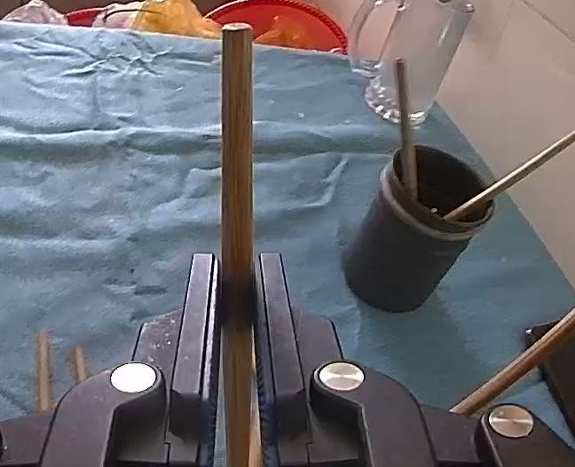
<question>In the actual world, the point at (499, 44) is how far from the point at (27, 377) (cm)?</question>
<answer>70.6</answer>
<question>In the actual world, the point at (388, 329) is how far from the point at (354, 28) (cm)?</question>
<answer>35.1</answer>
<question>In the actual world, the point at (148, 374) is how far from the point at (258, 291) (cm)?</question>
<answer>3.4</answer>
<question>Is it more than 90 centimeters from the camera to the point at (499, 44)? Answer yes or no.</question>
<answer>no</answer>
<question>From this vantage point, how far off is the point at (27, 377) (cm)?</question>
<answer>28.2</answer>
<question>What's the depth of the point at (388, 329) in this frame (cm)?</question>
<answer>39.4</answer>
